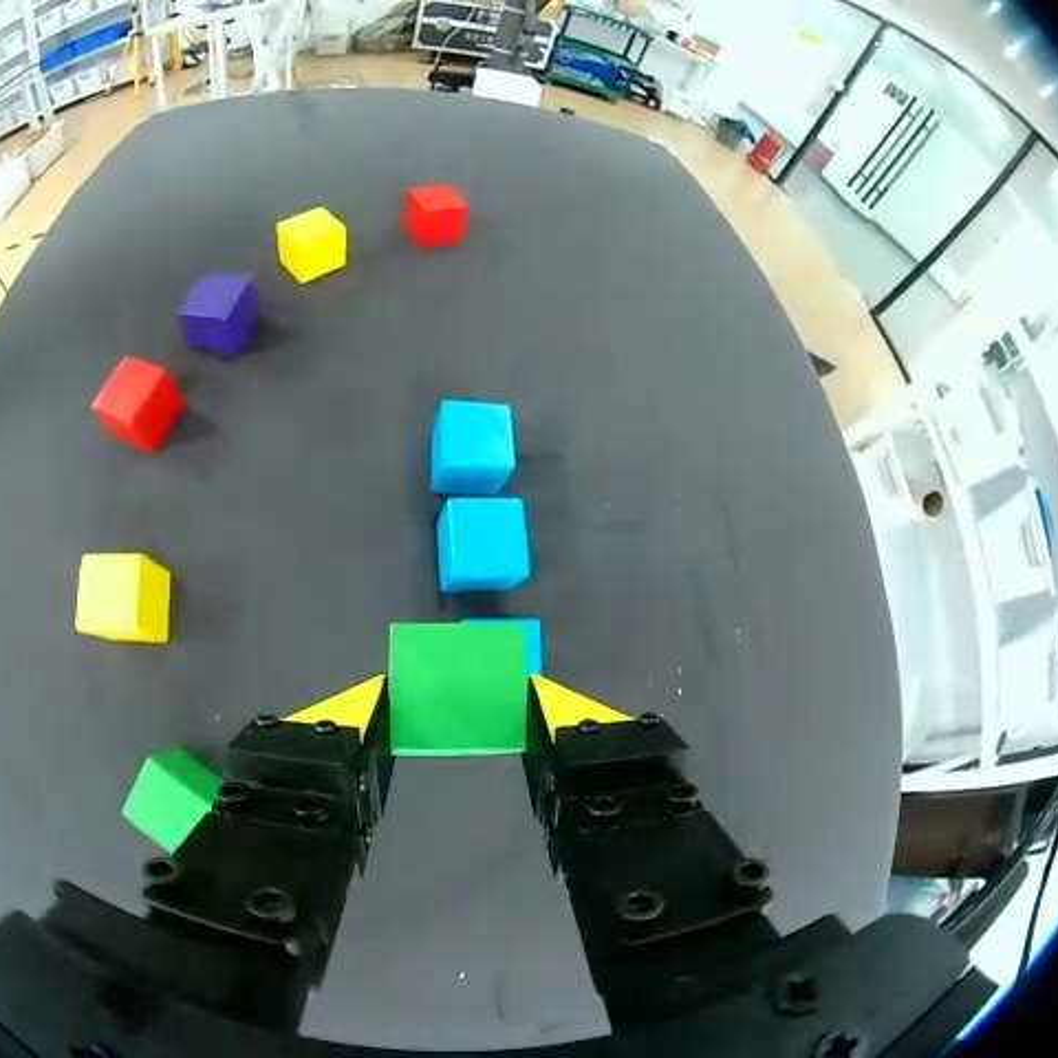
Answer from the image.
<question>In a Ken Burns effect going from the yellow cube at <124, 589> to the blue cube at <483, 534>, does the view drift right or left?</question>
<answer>right</answer>
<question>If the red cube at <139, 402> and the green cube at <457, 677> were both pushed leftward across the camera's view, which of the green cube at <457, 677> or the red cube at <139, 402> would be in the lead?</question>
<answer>the red cube</answer>
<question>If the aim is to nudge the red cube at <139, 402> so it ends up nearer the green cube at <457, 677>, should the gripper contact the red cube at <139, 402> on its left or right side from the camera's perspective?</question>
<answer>left</answer>
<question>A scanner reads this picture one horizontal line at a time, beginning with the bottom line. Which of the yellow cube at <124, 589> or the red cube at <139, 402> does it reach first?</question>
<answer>the yellow cube</answer>
